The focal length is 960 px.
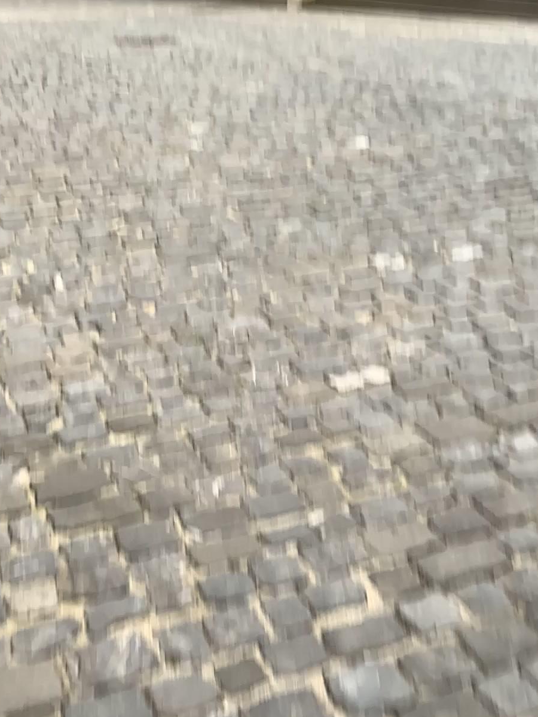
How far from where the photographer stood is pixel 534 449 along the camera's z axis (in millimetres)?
2679

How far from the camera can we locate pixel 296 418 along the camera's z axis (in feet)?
9.28

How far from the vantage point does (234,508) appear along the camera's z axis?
2.38m

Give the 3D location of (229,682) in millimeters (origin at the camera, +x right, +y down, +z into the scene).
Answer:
(-75, 633, 1836)

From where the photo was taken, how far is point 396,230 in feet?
14.9

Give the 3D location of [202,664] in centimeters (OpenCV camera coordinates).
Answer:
(-13, 61, 187)

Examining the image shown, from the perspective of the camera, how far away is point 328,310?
3594 millimetres

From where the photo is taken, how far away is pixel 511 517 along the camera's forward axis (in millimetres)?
2373

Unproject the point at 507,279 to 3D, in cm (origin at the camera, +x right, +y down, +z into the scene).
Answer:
(95, -31, 392)

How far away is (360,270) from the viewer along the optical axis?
13.2 ft

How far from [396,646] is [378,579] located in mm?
218

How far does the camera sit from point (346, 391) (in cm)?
299

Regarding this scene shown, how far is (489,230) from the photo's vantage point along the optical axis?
179 inches
